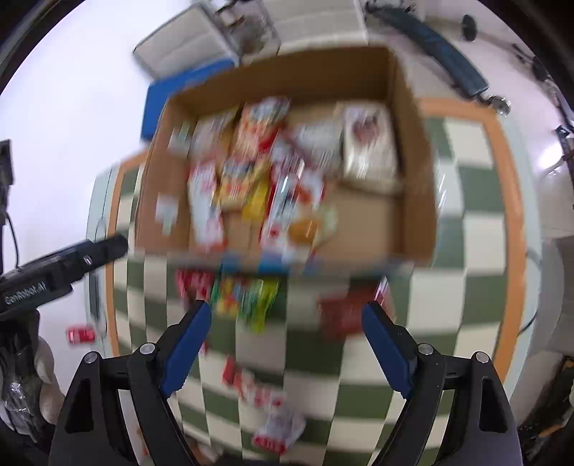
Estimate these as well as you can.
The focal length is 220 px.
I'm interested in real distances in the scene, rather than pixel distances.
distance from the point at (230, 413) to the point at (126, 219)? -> 548 millimeters
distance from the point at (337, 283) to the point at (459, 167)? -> 271 millimeters
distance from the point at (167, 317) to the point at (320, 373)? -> 324 millimeters
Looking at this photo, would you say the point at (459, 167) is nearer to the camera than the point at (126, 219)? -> Yes
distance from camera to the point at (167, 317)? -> 401 millimeters
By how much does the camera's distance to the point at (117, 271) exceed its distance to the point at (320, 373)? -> 174 millimeters
